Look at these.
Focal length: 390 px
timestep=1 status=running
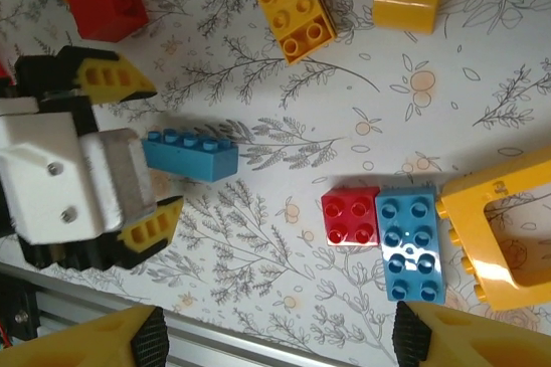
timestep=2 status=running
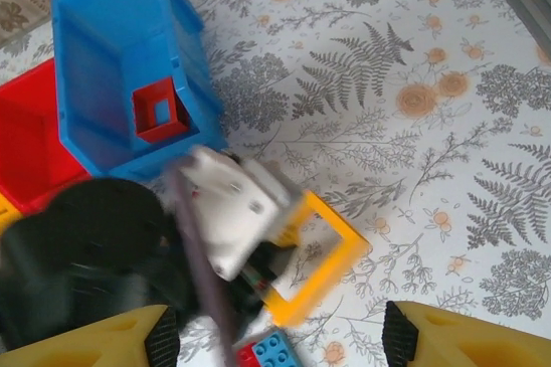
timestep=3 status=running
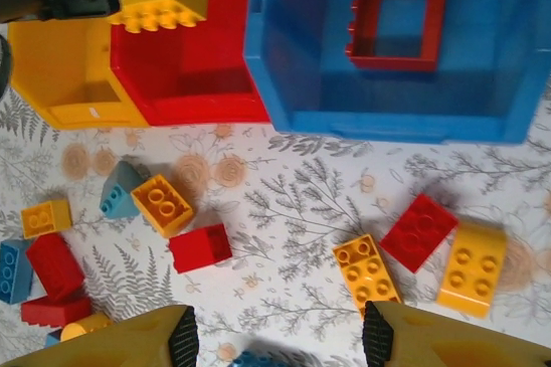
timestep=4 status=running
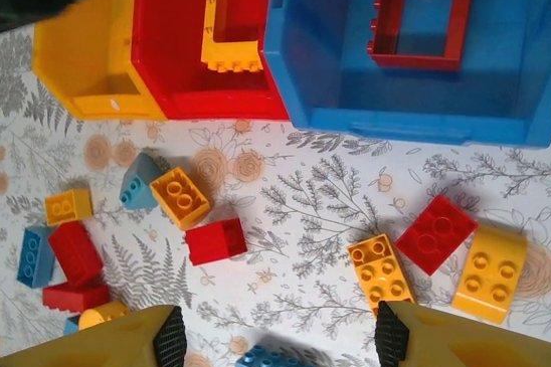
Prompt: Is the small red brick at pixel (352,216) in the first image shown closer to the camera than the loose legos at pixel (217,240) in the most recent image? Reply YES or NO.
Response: YES.

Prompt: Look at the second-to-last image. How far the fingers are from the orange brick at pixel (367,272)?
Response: Roughly 20.6cm.

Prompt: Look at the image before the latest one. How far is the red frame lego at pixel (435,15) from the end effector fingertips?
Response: Roughly 23.7cm.

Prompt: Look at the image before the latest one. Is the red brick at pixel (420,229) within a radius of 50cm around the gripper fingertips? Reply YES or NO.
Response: YES.

